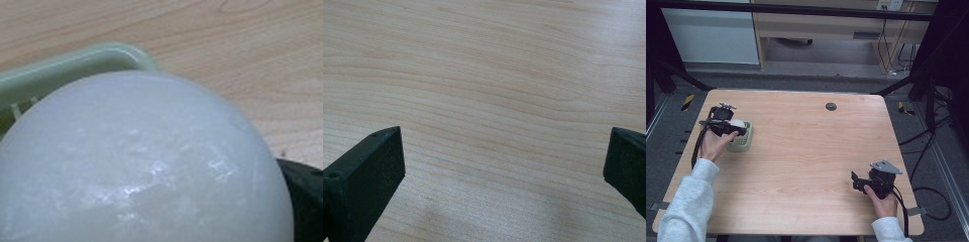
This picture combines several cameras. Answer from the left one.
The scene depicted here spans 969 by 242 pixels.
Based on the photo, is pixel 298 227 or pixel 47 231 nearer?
pixel 47 231

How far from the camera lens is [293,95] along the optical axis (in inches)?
8.35

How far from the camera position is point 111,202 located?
0.070 m

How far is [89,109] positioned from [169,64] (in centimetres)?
13.3

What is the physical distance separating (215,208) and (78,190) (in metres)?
0.024

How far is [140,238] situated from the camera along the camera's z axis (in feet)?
0.227

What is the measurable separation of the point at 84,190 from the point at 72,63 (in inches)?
4.17

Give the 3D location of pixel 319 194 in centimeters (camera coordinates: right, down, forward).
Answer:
(3.0, 1.4, 8.7)

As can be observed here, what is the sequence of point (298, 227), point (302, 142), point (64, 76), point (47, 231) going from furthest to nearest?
1. point (302, 142)
2. point (64, 76)
3. point (298, 227)
4. point (47, 231)

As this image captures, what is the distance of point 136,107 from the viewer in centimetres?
8.1

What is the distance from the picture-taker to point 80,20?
0.699 ft

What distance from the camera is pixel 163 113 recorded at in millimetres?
81

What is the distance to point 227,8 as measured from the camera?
0.228 meters

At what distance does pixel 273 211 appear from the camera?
0.268 ft

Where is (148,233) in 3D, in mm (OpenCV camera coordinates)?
(-2, 19, 70)

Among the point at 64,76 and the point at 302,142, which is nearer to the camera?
the point at 64,76

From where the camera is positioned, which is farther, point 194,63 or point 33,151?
point 194,63

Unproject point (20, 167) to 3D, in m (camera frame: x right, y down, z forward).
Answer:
(-0.026, 0.008, 0.075)

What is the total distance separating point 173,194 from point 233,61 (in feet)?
0.498

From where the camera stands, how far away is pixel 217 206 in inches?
2.95

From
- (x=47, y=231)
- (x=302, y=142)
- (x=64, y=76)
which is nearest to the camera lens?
(x=47, y=231)
